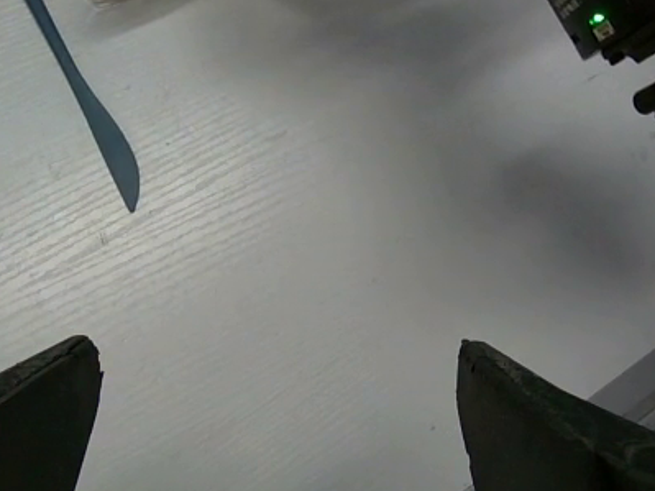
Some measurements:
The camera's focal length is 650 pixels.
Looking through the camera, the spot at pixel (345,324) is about 33 cm away.
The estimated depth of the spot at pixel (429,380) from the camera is 34 cm.
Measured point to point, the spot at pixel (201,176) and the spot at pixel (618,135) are 25 cm apart.
